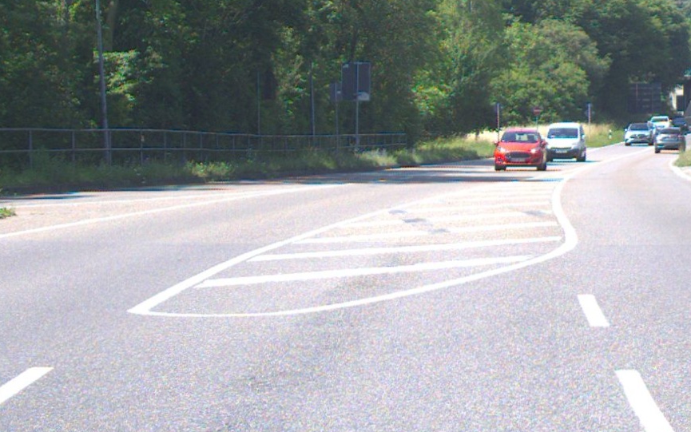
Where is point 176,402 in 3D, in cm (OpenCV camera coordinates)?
(-83, 91, 1355)

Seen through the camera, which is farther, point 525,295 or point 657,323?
point 525,295

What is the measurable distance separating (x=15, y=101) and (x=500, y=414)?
5086 cm

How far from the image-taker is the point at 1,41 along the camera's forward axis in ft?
221

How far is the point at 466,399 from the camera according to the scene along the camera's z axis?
1369cm

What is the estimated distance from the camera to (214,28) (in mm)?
77065

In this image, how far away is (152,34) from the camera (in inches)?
3028

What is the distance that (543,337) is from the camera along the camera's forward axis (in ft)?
57.1

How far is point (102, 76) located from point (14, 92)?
23.0 feet

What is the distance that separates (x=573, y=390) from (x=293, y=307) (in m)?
6.03

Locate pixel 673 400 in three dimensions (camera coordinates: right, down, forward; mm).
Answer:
(1635, 917, 13667)

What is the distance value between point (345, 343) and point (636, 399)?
354 centimetres

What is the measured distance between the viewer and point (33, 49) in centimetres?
6217

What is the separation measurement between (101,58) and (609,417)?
54972 mm

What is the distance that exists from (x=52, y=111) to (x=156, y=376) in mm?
50709

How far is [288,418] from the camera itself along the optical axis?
1282cm

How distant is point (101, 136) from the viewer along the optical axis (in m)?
67.8

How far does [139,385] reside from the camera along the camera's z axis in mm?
14358

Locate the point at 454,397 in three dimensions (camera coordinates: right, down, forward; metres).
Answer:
(0.55, 0.91, 13.89)
